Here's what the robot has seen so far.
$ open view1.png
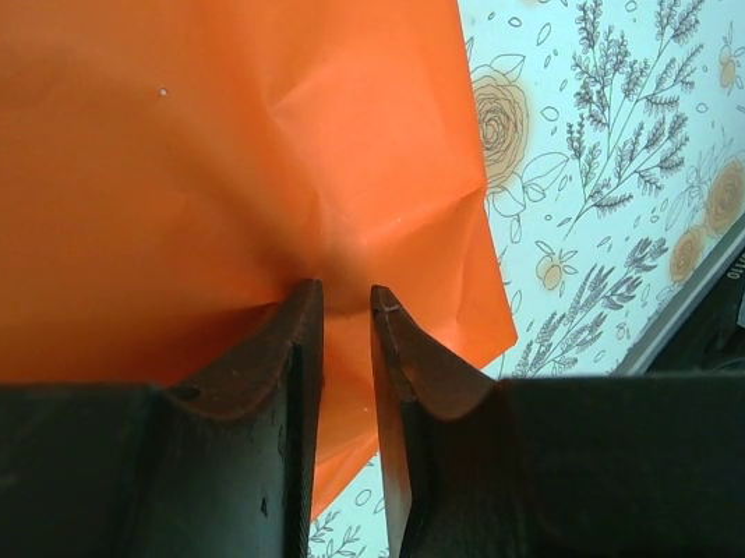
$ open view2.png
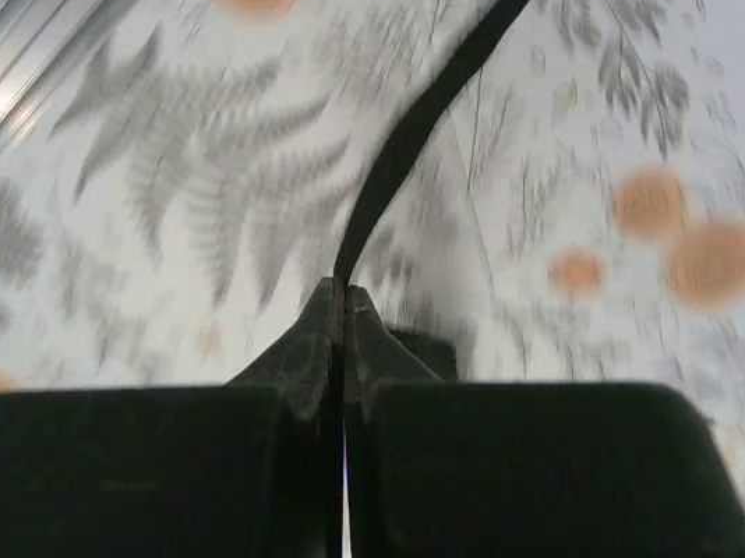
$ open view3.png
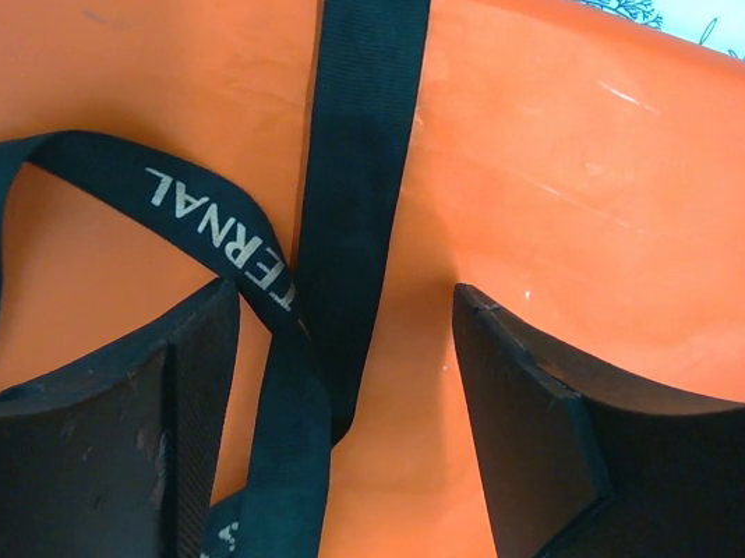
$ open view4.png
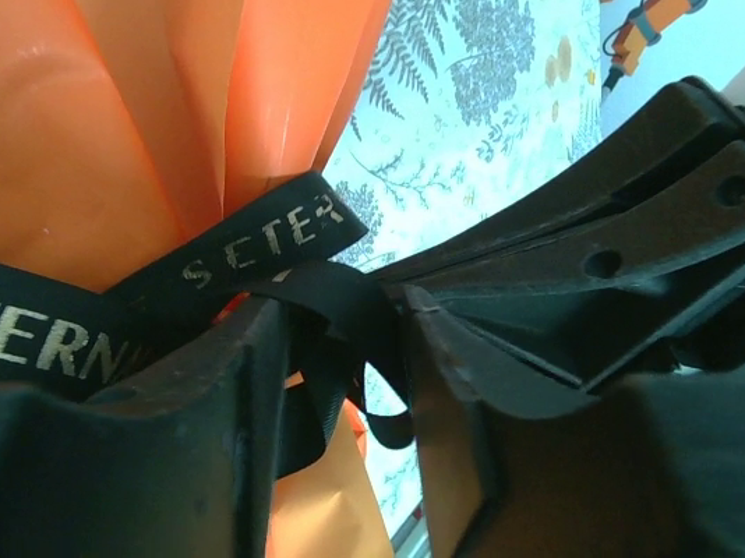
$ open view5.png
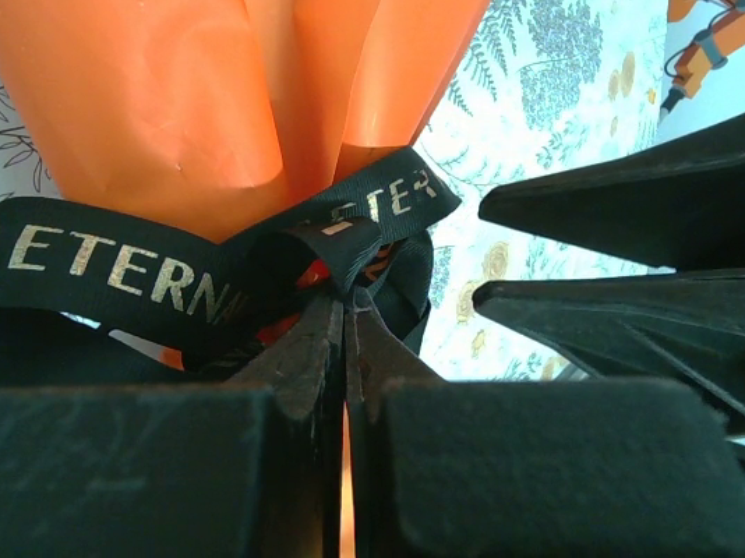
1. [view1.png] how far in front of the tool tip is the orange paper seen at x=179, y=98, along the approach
roughly 0.5 inches
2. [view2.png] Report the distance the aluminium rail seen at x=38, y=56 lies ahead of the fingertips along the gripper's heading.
roughly 4.4 inches
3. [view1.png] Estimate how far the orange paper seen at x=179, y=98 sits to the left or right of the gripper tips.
1.4 inches to the left
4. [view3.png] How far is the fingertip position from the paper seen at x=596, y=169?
roughly 2.9 inches
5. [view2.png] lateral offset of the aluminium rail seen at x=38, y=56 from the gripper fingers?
4.9 inches to the left
